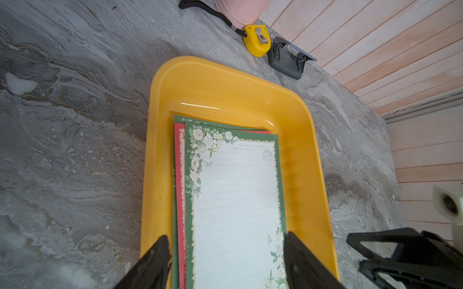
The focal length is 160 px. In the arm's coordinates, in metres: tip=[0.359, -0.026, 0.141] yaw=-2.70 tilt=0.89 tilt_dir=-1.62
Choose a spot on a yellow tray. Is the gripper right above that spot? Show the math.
Yellow tray: at (225, 82)
Where the gripper would land: (180, 220)
Error right in the picture ≈ 0.037 m
Error up in the picture ≈ 0.158 m
Picture right, in the arm's axes = (cos(yaw), sin(yaw)) = (cos(-2.70), sin(-2.70)) = (-0.904, -0.427)
Picture up, in the arm's axes = (-sin(yaw), cos(yaw)) = (0.427, -0.904)
Move = error right × picture right + error up × picture up = 0.037 × (-0.904, -0.427) + 0.158 × (0.427, -0.904) = (0.034, -0.159) m
Target = tip + move = (0.359, -0.026) + (0.034, -0.159) = (0.393, -0.185) m
Length of the move = √(0.034² + (-0.159)²) = 0.163 m
Lined up (within 0.02 m)? 0.163 ≥ 0.02, so no
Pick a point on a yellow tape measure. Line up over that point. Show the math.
Yellow tape measure: at (258, 40)
Where the gripper would land: (180, 220)
Error right in the picture ≈ 0.123 m
Error up in the picture ≈ 0.297 m
Picture right, in the arm's axes = (cos(yaw), sin(yaw)) = (cos(-2.70), sin(-2.70)) = (-0.904, -0.427)
Picture up, in the arm's axes = (-sin(yaw), cos(yaw)) = (0.427, -0.904)
Move = error right × picture right + error up × picture up = 0.123 × (-0.904, -0.427) + 0.297 × (0.427, -0.904) = (0.016, -0.321) m
Target = tip + move = (0.359, -0.026) + (0.016, -0.321) = (0.375, -0.347) m
Length of the move = √(0.016² + (-0.321)²) = 0.321 m
Lined up to begin with (within 0.02 m)? 0.321 ≥ 0.02, so no
